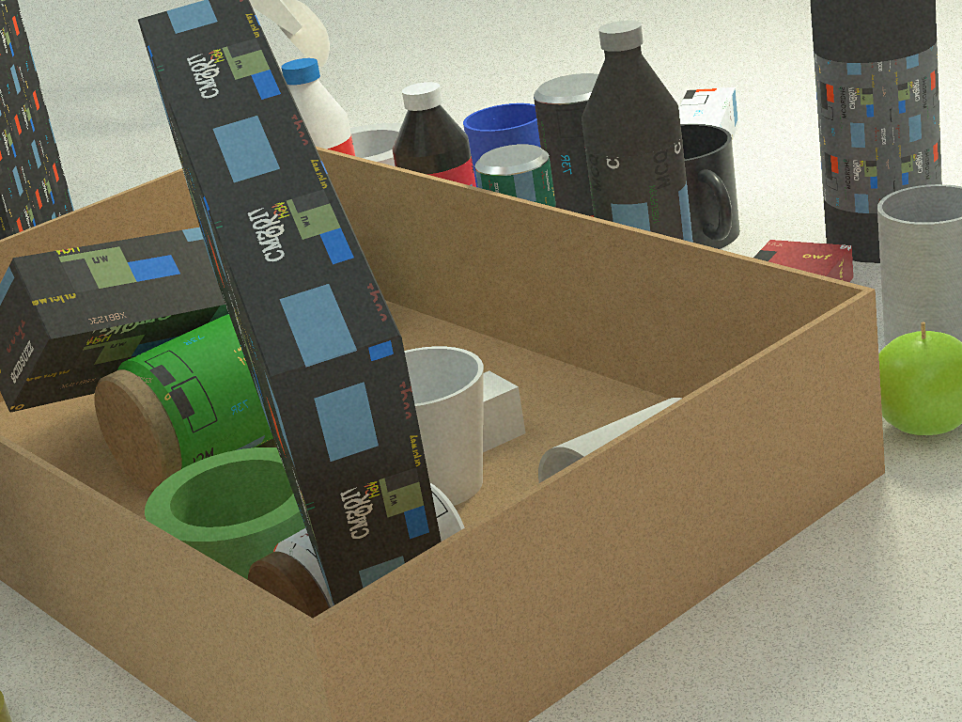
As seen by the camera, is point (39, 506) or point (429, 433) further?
point (429, 433)

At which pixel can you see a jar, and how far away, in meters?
[180, 404], 1.087 meters

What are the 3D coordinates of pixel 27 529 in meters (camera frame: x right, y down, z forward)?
(-0.259, 0.096, 0.988)

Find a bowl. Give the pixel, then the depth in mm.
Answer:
[309,33], 1787 mm

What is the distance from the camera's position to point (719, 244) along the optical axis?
1356 millimetres

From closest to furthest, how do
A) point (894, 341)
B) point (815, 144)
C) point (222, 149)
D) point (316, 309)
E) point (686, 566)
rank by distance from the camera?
point (316, 309) → point (222, 149) → point (686, 566) → point (894, 341) → point (815, 144)

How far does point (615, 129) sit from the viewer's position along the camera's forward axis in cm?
120.9

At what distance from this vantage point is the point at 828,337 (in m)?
0.95

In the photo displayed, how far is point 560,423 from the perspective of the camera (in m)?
1.13

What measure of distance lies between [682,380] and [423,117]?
34.9cm

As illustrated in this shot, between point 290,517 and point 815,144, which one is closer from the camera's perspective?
point 290,517

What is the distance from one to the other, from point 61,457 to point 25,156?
0.38 m

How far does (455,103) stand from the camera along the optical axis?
1801 mm

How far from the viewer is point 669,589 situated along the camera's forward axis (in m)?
0.91

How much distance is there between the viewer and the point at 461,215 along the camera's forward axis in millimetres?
1236

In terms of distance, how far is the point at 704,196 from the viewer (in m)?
1.33

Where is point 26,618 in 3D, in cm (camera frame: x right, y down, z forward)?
(-26.9, 15.2, 102.1)

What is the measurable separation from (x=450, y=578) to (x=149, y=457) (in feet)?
1.17

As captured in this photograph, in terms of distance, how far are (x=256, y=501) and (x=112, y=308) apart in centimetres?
16.4
